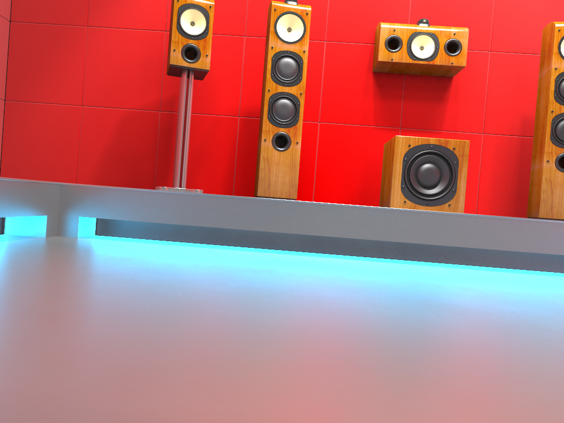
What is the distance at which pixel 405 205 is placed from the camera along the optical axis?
240 centimetres

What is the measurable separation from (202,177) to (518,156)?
1934mm

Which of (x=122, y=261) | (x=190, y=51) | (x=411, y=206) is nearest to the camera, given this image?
(x=122, y=261)

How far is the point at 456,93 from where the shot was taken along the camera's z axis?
2.98 meters

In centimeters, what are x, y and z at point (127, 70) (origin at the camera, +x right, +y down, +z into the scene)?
(-97, -88, 307)

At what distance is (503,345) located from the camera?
929mm

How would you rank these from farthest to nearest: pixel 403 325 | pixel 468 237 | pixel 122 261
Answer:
1. pixel 468 237
2. pixel 122 261
3. pixel 403 325

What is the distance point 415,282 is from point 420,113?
5.27 ft

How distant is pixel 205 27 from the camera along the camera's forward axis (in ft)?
8.24

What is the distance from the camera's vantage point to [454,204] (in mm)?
2385

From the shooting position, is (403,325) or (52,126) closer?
(403,325)

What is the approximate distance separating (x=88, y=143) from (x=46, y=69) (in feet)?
1.78

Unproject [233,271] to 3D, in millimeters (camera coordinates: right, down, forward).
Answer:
(-160, 198, 1600)

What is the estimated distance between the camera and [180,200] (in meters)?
2.26

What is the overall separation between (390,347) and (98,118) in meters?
2.73

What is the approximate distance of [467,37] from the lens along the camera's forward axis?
9.01 ft

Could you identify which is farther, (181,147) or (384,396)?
(181,147)

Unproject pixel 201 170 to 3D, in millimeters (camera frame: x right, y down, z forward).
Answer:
(-505, -257, 3055)

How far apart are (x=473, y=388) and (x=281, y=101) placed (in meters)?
1.98

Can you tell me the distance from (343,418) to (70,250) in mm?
1540

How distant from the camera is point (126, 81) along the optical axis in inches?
121

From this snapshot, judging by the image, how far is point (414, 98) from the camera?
9.81 feet

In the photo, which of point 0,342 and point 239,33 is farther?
point 239,33
